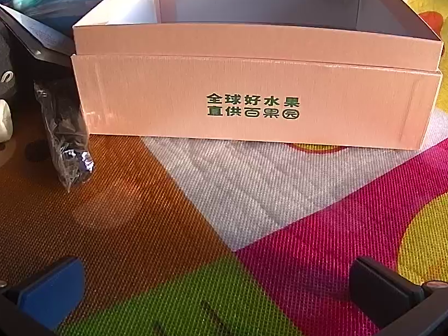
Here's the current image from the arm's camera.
Would the dark wrapped packet go between two walls 0.043 m apart? Yes.
